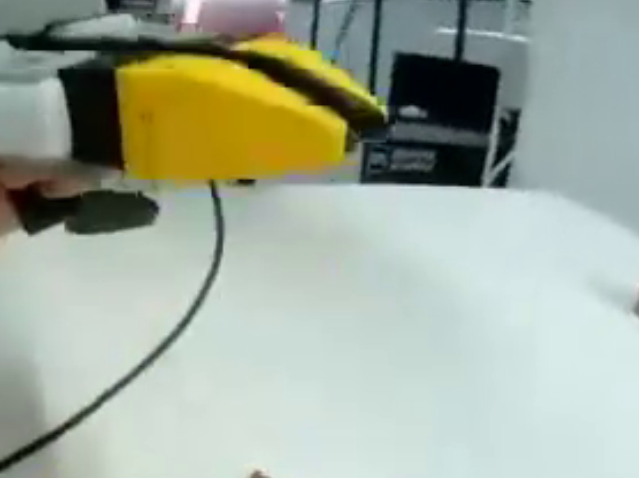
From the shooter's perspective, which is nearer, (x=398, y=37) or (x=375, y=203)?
(x=375, y=203)

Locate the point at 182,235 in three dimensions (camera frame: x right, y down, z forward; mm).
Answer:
(-129, -4, 451)

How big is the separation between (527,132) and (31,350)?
2748mm

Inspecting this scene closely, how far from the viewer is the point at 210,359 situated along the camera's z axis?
27.2cm

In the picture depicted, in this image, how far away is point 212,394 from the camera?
243mm

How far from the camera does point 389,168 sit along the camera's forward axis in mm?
2361

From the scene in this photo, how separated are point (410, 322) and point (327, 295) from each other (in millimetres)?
68

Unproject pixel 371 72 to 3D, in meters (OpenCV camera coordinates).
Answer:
(0.552, -1.552, 4.401)

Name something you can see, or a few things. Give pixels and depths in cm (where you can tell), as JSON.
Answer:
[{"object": "white table", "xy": [520, 391], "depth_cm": 29.7}, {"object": "black cable", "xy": [113, 394]}]

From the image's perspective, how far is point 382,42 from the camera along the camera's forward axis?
166.74 inches

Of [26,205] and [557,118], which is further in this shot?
[557,118]

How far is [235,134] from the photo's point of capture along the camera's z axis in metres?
0.097

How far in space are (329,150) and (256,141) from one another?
1.5 centimetres

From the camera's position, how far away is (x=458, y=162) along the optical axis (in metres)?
2.589

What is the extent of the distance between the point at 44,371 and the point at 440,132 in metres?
2.373

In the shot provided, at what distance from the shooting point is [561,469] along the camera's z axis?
0.229m

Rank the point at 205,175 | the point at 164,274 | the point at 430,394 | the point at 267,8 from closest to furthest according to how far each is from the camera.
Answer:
the point at 205,175 < the point at 430,394 < the point at 164,274 < the point at 267,8

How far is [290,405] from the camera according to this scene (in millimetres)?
246
